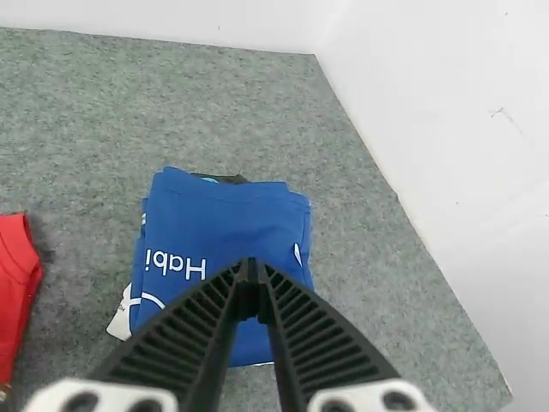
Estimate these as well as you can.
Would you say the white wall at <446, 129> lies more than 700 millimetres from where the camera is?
No
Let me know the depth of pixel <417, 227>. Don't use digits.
Five hundred sixty-seven millimetres
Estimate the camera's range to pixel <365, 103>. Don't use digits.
Six hundred thirteen millimetres
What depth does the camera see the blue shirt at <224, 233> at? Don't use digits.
Three hundred fifty-seven millimetres
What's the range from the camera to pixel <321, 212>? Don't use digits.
Five hundred three millimetres
